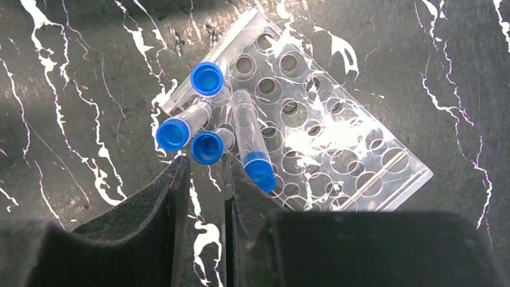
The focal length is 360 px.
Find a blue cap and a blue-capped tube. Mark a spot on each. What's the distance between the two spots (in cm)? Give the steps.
Blue cap: pixel (207, 75), depth ~ 14.3 cm
Blue-capped tube: pixel (179, 128), depth ~ 14.7 cm
Offset across the image ~ 2.5 cm
Depth offset = 14.7 - 14.3 = 0.4 cm
Straight-line distance = sqrt(offset across the image**2 + depth offset**2) = sqrt(2.5**2 + 0.4**2) = 2.5 cm
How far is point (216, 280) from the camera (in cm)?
25.1
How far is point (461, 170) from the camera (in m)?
0.220
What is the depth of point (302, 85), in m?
0.219
